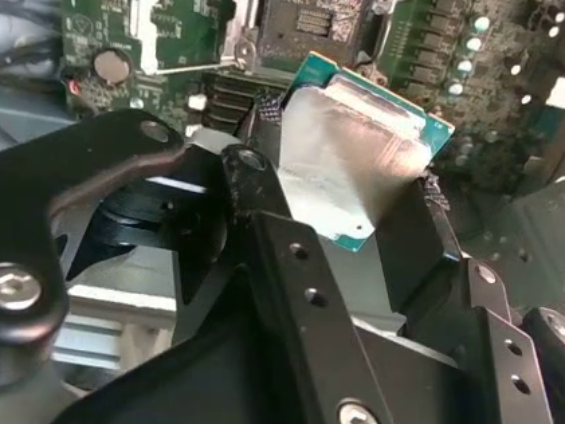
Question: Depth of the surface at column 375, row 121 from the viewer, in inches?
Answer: 5.4 inches

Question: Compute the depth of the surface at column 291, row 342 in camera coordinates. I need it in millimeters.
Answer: 69 millimeters

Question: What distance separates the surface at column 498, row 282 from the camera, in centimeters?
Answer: 11.7 centimeters

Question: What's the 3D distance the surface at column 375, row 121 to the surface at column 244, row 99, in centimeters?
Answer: 20.4 centimeters

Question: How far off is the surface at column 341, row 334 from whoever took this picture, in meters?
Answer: 0.074 meters

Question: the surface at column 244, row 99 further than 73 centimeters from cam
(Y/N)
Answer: N

